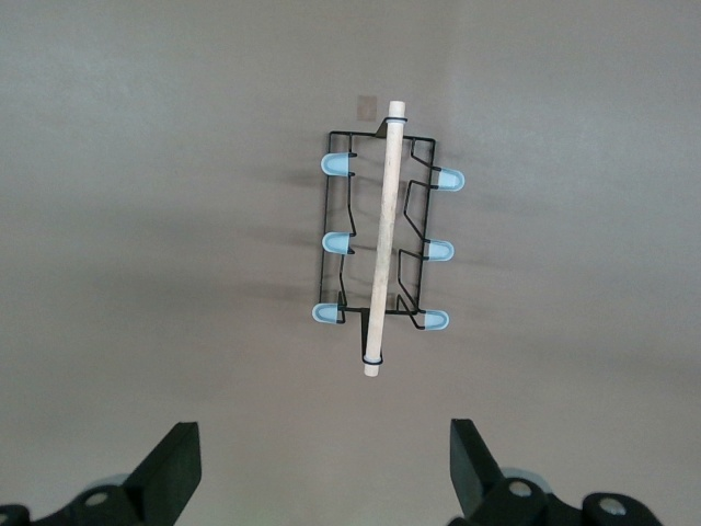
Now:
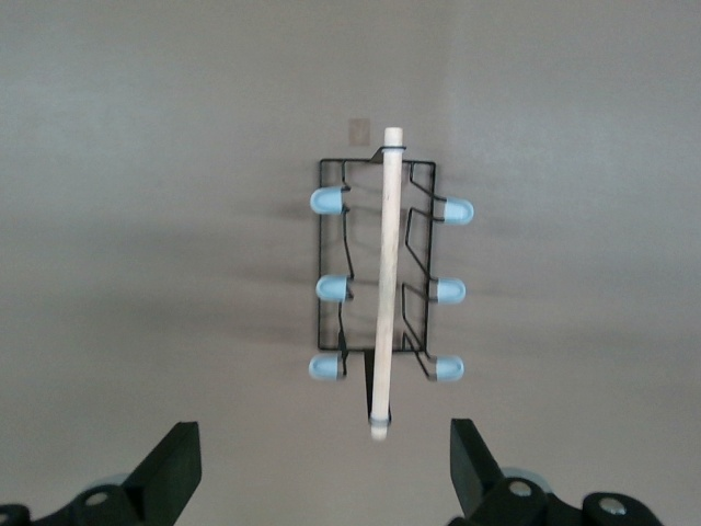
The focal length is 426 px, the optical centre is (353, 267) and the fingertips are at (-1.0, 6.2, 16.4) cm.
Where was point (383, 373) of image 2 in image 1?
[377, 318]
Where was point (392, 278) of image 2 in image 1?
[390, 233]
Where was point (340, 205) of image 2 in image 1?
[346, 169]
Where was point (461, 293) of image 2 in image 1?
[450, 252]
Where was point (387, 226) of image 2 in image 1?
[387, 187]
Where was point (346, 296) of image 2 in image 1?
[348, 252]
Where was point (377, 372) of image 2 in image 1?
[372, 317]
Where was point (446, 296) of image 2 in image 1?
[436, 254]
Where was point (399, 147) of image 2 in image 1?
[401, 118]
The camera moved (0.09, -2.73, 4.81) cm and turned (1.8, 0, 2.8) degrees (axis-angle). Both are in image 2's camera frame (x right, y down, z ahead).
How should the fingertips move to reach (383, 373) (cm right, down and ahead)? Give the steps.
In image 1: (377, 318)
Lens distortion: small
Without the rotation = (377, 318) rotated by (-1.8, 0, -2.8) degrees = (380, 330)
Parallax in y = 330 - 373 = -43 px
Pixels from centre = 330 - 267 = 63 px
Depth = (focal length · move down - pixels from centre · move ahead) / parallax = (426 · (-2.73) - 63 · 4.81) / (-43) = (-1162.98 - 303.03) / (-43) = -1466.01 / (-43) = 34.1 cm
Right of the camera = (x - centre x) · depth / focal length = (383 - 353) · 34.1 / 426 = 2.4 cm
Down from the camera = (y - centre y) · depth / focal length = (373 - 267) · 34.1 / 426 = 8.5 cm
Offset = (right, down, depth) - fingertips = (2.4, 8.5, 34.1) - (-1.0, 6.2, 16.4) = (3.4, 2.3, 17.7) cm
Between the fingers? no
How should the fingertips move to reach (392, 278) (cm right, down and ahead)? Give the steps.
In image 1: (390, 233)
Lens distortion: small
Without the rotation = (390, 233) rotated by (-1.8, 0, -2.8) degrees = (389, 245)
Parallax in y = 245 - 278 = -33 px
Pixels from centre = 245 - 267 = -22 px
Depth = (focal length · move down - pixels from centre · move ahead) / parallax = (426 · (-2.73) - (-22) · 4.81) / (-33) = (-1162.98 - (-105.82)) / (-33) = -1057.16 / (-33) = 32.0 cm
Right of the camera = (x - centre x) · depth / focal length = (392 - 353) · 32.0 / 426 = 2.9 cm
Down from the camera = (y - centre y) · depth / focal length = (278 - 267) · 32.0 / 426 = 0.8 cm
Offset = (right, down, depth) - fingertips = (2.9, 0.8, 32.0) - (-1.0, 6.2, 16.4) = (3.9, -5.4, 15.6) cm
Between the fingers? no
